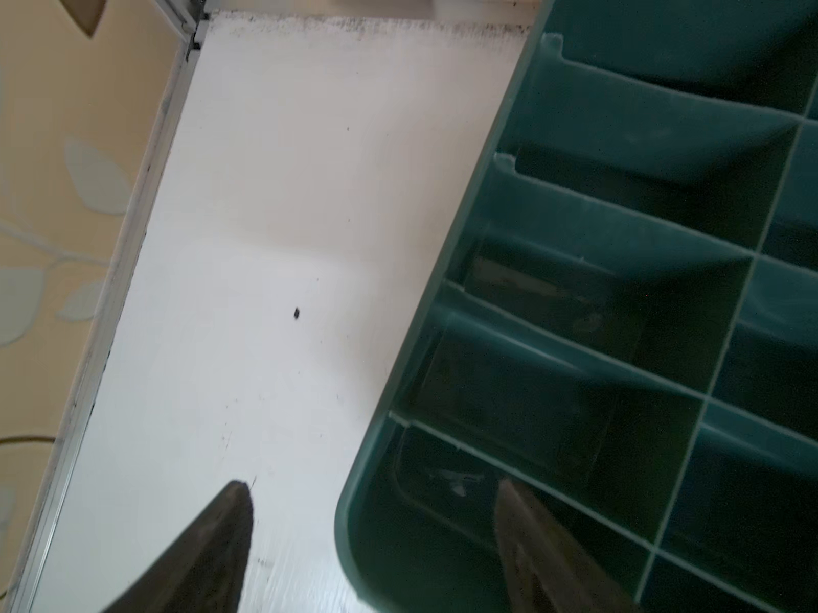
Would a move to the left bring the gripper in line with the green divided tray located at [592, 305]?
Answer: no
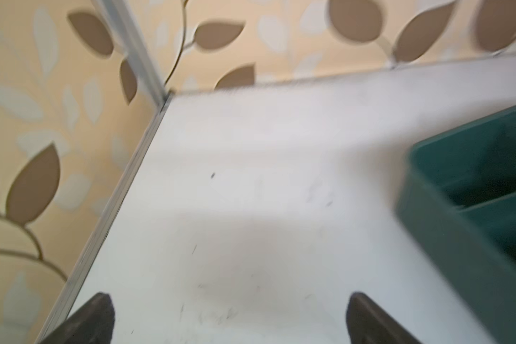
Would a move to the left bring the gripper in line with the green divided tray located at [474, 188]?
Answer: no
